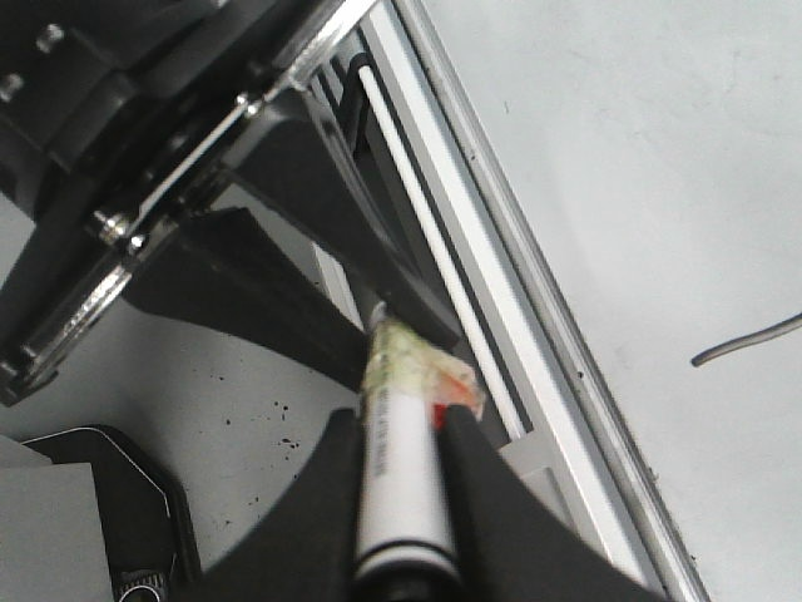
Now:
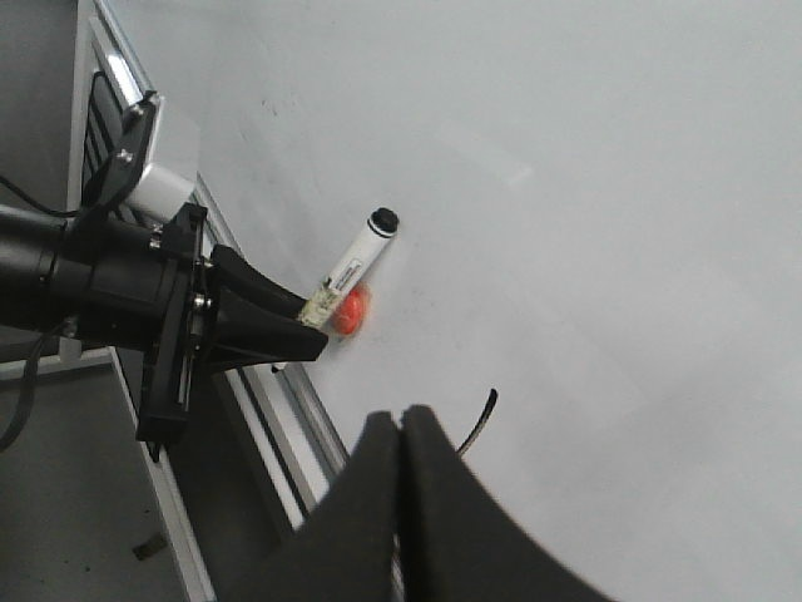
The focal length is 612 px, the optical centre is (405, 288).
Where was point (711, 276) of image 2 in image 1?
out of view
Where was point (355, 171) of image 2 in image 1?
out of view
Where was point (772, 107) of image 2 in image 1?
out of view
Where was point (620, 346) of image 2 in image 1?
out of view
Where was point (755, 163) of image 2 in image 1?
out of view
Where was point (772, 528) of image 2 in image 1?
out of view
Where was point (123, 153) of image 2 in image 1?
out of view
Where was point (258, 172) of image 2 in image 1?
out of view
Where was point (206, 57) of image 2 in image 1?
out of view
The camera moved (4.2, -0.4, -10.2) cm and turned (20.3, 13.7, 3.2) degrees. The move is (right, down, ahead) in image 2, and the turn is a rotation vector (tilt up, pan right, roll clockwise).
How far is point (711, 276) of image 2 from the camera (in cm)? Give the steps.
In image 1: out of view, so can't triangulate
Depth by eye ≈ 19.0 cm
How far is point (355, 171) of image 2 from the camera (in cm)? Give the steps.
In image 1: out of view, so can't triangulate
Depth by eye ≈ 33.8 cm
